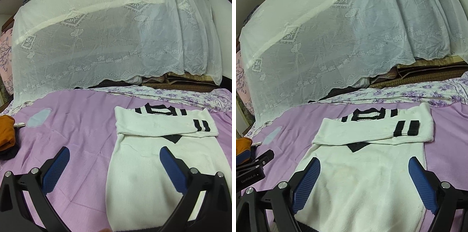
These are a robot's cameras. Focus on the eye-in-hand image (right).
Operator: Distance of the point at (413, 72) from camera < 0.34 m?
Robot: no
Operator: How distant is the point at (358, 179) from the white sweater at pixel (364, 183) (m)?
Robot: Around 0.017 m, point to point.
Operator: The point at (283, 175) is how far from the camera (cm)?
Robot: Around 33.4 cm.
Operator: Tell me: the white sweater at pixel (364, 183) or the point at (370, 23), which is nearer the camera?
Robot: The white sweater at pixel (364, 183), I think.
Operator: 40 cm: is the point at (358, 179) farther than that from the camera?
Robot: no
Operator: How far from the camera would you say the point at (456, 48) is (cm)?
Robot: About 50.5 cm.
